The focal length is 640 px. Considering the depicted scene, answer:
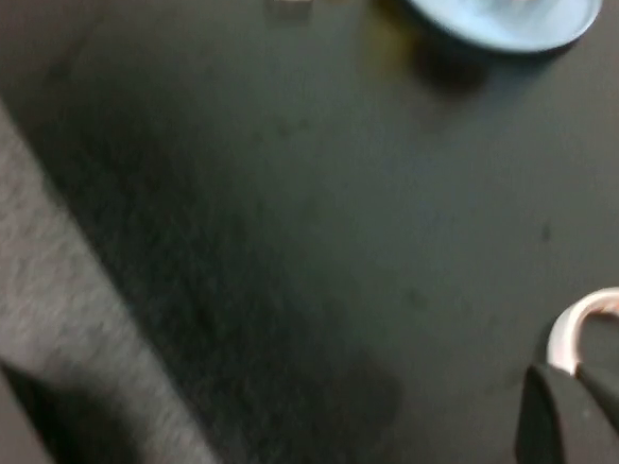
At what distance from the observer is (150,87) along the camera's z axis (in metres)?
0.415

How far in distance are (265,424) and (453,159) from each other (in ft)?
0.713

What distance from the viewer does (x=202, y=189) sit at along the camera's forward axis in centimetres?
39.1

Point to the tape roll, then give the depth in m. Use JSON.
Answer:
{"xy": [601, 316], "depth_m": 0.412}

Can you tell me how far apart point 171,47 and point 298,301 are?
7.65 inches

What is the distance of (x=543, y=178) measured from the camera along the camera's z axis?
44.7 centimetres

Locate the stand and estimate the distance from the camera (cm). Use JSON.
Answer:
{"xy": [505, 22], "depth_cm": 50.5}

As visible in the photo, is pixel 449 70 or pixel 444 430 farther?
pixel 449 70

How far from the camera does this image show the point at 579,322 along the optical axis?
1.277ft

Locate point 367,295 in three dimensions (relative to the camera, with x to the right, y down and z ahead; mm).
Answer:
(35, 38, 382)

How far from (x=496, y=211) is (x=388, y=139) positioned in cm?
8.6

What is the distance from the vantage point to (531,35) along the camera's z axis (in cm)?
50.5

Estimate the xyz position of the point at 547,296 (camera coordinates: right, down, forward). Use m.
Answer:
(0.150, 0.041, 0.408)

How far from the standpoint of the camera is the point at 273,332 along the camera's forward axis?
36.2 cm

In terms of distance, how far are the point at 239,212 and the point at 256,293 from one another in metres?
0.053

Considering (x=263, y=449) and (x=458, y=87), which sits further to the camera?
(x=458, y=87)

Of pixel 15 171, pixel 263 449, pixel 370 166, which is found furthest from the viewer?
pixel 15 171

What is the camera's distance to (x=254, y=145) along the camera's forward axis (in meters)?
0.411

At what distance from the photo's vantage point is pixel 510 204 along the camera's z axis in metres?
0.432
